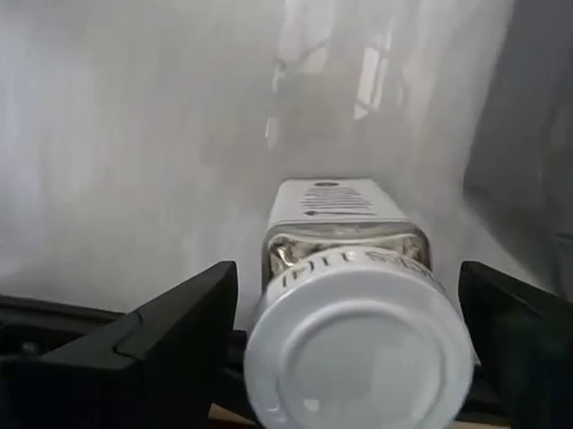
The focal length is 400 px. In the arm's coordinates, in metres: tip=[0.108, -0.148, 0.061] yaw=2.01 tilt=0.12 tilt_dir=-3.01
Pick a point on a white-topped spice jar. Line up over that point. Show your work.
White-topped spice jar: at (351, 345)
Where the gripper would land: (353, 281)
Offset right in the image ≈ -0.004 m
Offset up in the image ≈ 0.000 m
Image right, in the arm's axes = (cos(yaw), sin(yaw)) = (cos(2.01), sin(2.01)) = (-0.425, 0.905)
Image up, in the arm's axes = (-sin(yaw), cos(yaw)) = (-0.905, -0.425)
Move = offset right × image right + offset up × image up = -0.004 × (-0.425, 0.905) + 0.000 × (-0.905, -0.425) = (0.002, -0.004) m
Goal = tip + move = (0.108, -0.148) + (0.002, -0.004) = (0.110, -0.152) m
Length of the move = √(0.002² + (-0.004)²) = 0.004 m
Lined up before moving (within 0.02 m)? 0.004 < 0.02, so yes
